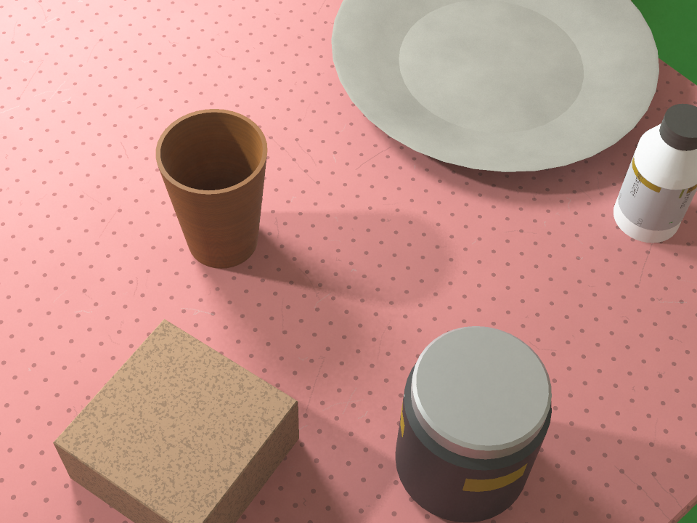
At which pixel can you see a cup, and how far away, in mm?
[215, 165], 727 mm

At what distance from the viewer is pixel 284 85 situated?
841 millimetres

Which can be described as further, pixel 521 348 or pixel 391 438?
pixel 391 438

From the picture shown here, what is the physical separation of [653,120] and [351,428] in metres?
0.360

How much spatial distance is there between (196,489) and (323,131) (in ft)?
1.074

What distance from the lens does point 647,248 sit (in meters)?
0.759

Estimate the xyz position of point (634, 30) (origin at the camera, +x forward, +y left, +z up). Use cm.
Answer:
(85.7, -23.4, 18.9)

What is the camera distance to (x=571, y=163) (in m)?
0.771

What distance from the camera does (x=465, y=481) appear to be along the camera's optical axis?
0.582 metres

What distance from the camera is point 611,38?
86.2cm

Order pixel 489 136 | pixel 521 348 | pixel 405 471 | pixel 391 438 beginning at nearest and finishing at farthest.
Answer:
pixel 521 348
pixel 405 471
pixel 391 438
pixel 489 136

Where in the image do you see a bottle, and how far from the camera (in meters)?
[660,178], 0.706 meters

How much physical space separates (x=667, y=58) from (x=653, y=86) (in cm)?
145.3

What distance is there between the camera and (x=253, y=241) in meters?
0.734

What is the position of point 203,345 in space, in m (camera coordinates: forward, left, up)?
(0.643, 0.089, -0.051)

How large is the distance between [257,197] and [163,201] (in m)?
0.113

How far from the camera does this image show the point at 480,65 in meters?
0.853

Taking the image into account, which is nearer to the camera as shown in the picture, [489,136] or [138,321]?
[138,321]

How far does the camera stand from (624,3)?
2.862ft
